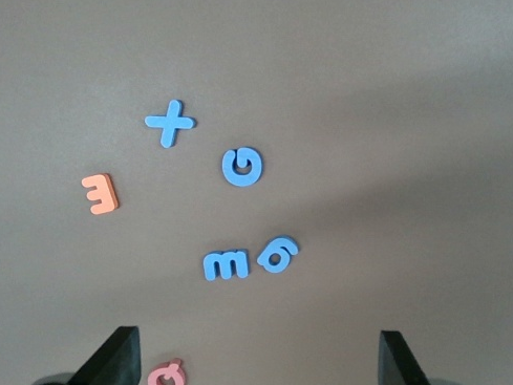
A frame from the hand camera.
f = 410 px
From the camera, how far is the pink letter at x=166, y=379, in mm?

Around 367 mm.

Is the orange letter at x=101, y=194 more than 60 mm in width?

no

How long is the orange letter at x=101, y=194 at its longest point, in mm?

It's 33 mm long.

